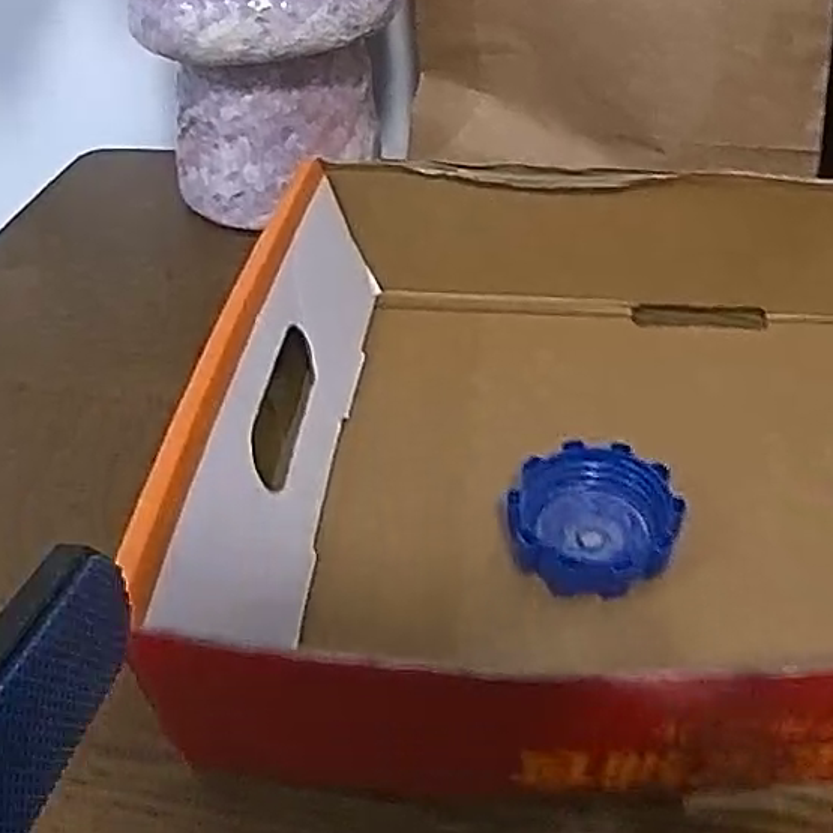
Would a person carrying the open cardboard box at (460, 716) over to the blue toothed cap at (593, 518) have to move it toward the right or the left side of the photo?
right
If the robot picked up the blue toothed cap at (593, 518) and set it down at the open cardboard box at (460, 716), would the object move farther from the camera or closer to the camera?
closer
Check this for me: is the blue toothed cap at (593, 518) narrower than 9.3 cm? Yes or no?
yes
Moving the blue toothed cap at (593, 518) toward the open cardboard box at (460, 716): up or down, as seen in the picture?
down
